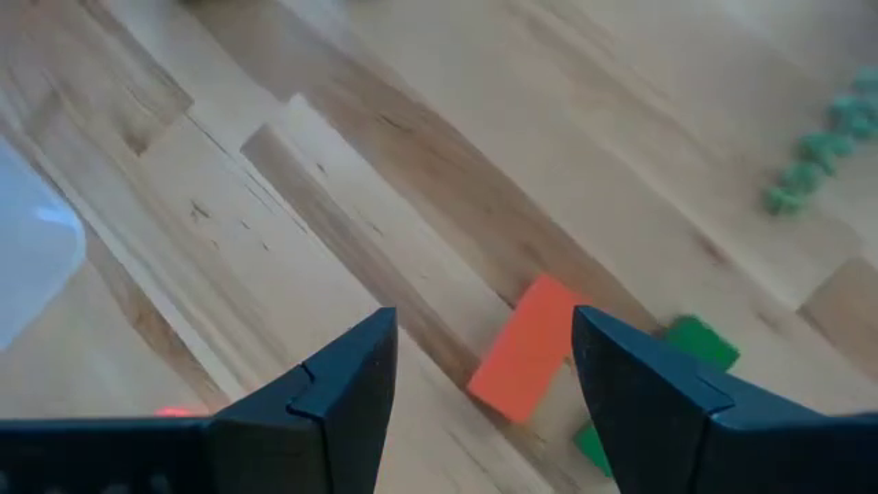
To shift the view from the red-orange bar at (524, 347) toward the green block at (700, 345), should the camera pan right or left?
right
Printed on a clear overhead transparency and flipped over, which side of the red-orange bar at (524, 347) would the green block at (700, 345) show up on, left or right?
left
